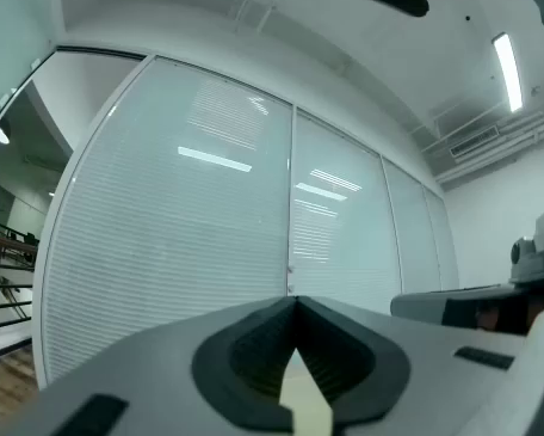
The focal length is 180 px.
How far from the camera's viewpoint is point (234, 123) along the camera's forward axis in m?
0.84

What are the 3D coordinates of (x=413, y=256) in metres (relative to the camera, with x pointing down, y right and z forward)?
(0.334, 1.164, 1.220)

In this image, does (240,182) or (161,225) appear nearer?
(161,225)

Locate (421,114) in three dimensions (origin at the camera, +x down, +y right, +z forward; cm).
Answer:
(-122.5, 173.1, 149.6)

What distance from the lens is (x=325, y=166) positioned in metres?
1.02

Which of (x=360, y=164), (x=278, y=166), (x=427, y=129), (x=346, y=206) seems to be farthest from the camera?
(x=427, y=129)

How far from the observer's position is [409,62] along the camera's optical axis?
103.8cm

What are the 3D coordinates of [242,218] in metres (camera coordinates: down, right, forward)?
(0.000, -0.122, 0.750)

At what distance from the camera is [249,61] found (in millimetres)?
1000

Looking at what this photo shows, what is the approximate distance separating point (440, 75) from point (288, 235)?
215.7cm

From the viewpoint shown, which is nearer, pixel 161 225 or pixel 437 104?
pixel 161 225

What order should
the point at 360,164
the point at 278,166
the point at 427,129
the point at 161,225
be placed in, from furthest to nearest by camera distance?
1. the point at 427,129
2. the point at 360,164
3. the point at 278,166
4. the point at 161,225

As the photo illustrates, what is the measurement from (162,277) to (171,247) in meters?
0.11

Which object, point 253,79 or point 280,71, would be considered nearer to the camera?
point 253,79

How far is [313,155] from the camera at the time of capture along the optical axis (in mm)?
1004

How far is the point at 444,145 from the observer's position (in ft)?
5.64

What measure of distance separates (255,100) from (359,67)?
127.3 centimetres

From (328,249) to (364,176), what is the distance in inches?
25.91

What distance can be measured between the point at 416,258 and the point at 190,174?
5.705ft

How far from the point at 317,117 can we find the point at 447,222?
2391mm

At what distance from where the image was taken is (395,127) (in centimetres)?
171.2

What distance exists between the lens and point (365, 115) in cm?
144.4

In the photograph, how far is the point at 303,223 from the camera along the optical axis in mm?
859
